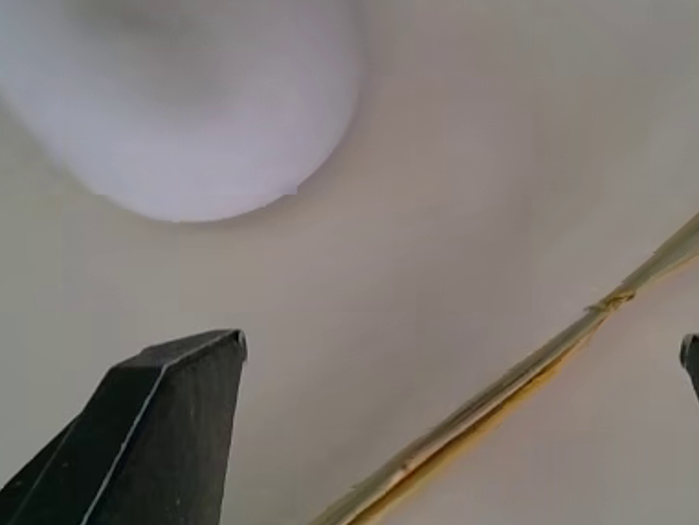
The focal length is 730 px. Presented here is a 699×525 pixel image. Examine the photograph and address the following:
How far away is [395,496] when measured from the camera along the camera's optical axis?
163mm

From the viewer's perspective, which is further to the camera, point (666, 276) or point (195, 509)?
point (666, 276)

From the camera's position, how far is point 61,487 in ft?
0.208

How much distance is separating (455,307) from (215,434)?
0.305 ft

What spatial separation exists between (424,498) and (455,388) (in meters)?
0.026

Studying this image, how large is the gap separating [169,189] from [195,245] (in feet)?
0.060

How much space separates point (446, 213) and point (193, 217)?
6.4 cm

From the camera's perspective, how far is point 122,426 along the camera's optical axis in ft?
0.226

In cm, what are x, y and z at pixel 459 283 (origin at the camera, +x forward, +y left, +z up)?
(17.7, -2.7, -0.5)

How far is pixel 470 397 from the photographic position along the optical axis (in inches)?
6.61

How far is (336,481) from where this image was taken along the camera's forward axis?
165 millimetres

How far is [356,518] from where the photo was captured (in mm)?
162

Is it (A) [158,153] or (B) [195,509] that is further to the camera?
(A) [158,153]

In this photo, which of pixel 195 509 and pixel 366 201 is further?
pixel 366 201

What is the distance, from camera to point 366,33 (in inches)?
7.89

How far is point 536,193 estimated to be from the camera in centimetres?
18.2

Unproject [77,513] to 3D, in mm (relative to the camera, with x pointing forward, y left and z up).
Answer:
(61, 22, -21)

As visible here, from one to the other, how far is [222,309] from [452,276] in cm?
5.7

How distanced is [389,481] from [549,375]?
0.146ft

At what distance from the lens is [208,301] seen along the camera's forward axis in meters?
0.183

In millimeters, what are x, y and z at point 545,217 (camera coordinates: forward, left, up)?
(180, -50, 11)
